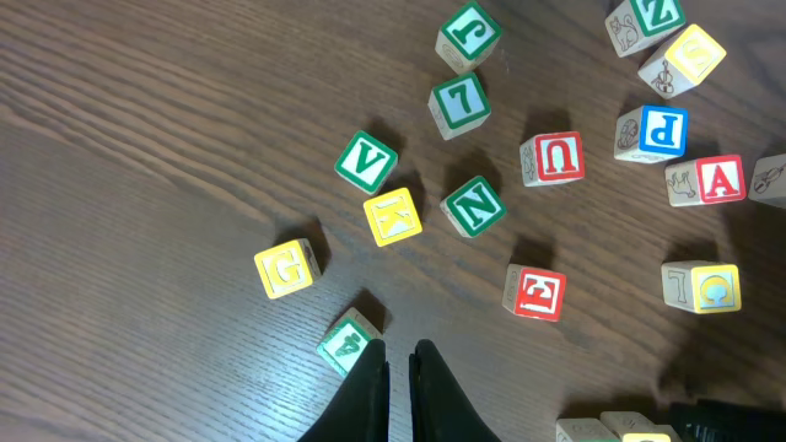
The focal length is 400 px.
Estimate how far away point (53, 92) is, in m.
0.282
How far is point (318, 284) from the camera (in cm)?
27.9
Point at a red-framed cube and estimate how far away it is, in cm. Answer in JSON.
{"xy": [533, 296], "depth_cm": 25.0}
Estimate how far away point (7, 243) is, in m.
0.279
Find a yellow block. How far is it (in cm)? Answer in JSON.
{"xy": [391, 214], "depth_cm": 25.0}
